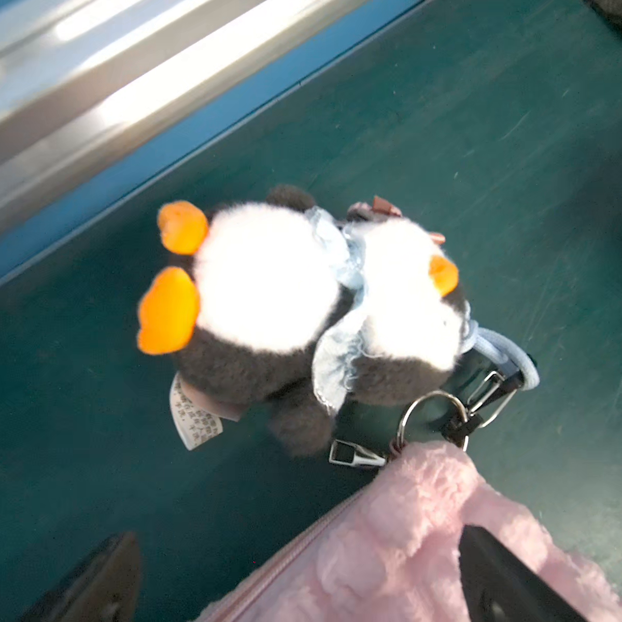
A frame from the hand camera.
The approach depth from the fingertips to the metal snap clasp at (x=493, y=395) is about seven centimetres.
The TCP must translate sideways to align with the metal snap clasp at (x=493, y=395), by nine centimetres right.
